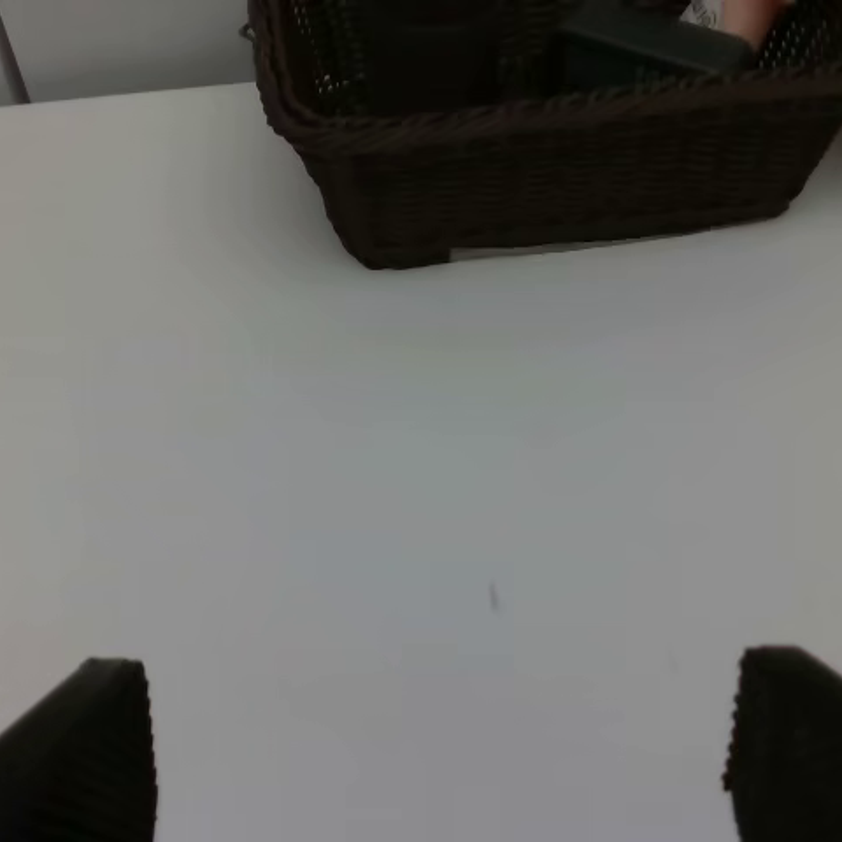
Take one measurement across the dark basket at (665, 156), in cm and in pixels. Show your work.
Physical span ≈ 25.6 cm
Edges: (281, 134), (834, 134)
Span in the image = 834 - 281 = 553 px
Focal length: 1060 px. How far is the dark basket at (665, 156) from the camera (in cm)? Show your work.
Distance = focal length × physical span / span in the image = 1060 × 25.6 / 553 = 49.1 cm
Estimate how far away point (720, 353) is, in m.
0.492
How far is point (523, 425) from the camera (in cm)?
46.8
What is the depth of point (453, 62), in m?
0.518
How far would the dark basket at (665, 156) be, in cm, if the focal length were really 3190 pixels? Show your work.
Distance = focal length × physical span / span in the image = 3190 × 25.6 / 553 = 147.7 cm
